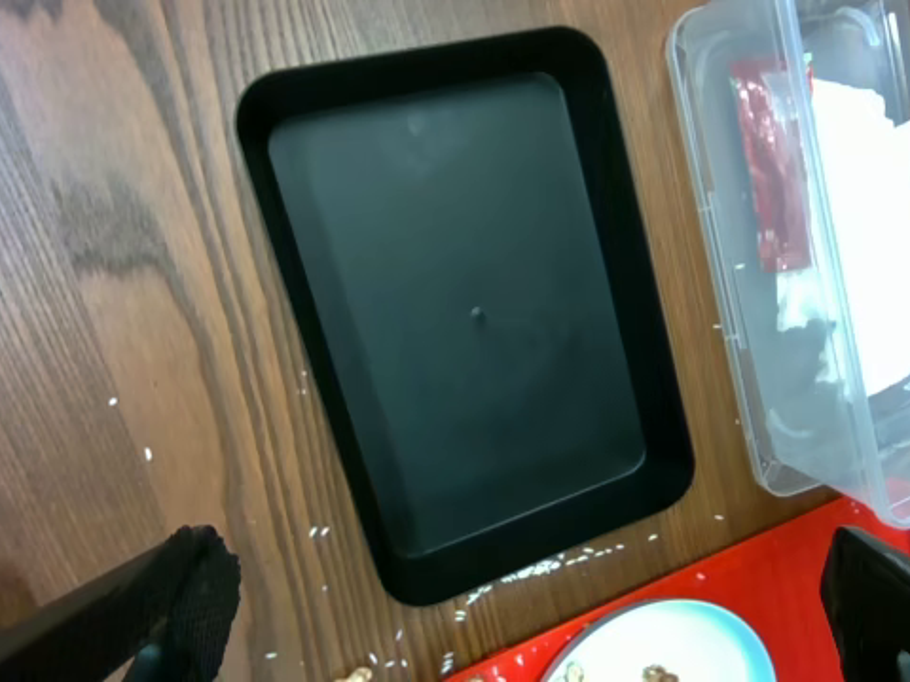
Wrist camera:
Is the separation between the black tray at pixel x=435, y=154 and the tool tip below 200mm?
no
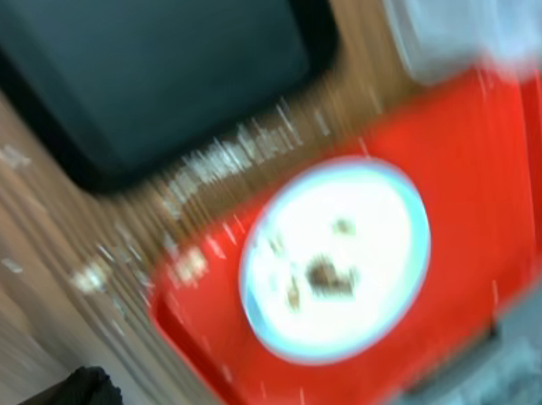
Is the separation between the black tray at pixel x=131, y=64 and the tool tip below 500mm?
yes
